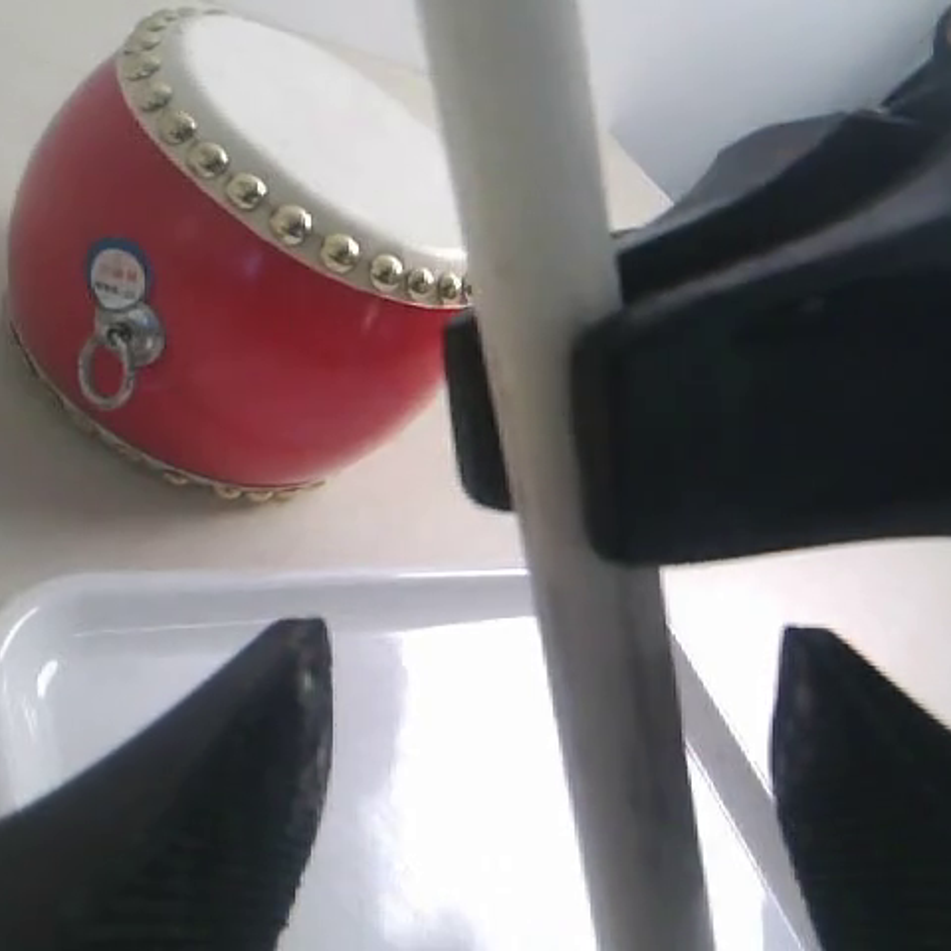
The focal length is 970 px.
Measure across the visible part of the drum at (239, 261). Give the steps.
True size: about 14.5 cm
Edges: (122, 450), (359, 70)
Size in the image = sqrt((359 - 122)^2 + (450 - 70)^2) = 448 px
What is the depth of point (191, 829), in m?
0.08
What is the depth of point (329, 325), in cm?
26.3
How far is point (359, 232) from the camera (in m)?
0.26
